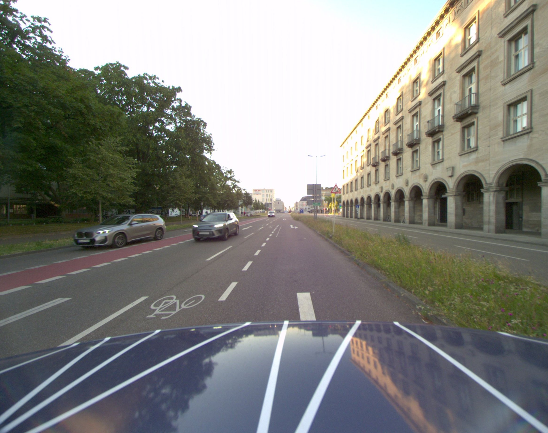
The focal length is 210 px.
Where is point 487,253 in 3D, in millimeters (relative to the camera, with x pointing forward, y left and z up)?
(8460, -8979, -1560)

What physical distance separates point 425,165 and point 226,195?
3459 centimetres

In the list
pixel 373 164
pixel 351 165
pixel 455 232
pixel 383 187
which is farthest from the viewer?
pixel 351 165

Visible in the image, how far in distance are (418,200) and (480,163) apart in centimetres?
1416

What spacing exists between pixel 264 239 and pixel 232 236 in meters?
3.21

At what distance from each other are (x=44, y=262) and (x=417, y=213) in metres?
35.5

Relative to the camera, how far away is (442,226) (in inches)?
836

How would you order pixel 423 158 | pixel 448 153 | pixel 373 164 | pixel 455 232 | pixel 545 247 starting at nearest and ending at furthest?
pixel 545 247 → pixel 455 232 → pixel 448 153 → pixel 423 158 → pixel 373 164

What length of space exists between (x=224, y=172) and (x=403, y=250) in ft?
200

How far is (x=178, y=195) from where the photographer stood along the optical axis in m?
24.6

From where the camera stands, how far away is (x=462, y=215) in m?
17.8

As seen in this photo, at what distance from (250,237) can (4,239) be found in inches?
559

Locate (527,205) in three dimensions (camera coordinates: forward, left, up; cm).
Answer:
(1503, -1923, 85)

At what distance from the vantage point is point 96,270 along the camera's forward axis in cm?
687

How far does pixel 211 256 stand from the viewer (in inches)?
339

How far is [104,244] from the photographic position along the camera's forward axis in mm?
9999

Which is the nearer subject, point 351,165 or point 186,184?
point 186,184

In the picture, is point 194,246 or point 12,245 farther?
point 12,245

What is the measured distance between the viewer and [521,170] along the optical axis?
607 inches

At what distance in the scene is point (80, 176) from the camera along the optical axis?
13.1 m

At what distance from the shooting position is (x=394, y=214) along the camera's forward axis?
28.7 meters

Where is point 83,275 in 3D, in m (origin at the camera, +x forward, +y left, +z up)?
(6.40, 5.35, -1.65)

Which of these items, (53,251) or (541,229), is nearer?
(53,251)
